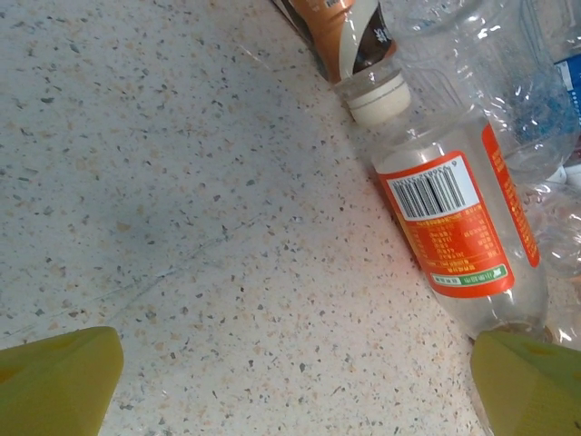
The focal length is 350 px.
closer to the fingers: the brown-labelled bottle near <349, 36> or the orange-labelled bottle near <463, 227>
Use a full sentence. When the brown-labelled bottle near <349, 36> and the orange-labelled bottle near <463, 227> are compared by distance to the fingertips, the closer is the orange-labelled bottle.
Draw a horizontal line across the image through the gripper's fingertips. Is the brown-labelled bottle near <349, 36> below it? No.
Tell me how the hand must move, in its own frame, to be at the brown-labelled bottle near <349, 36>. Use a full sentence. In the end effector's own frame, reaching the brown-labelled bottle near <349, 36> takes a move of 2.5 cm to the right, 7.3 cm up and 12.2 cm forward.
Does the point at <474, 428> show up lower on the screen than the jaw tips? Yes.
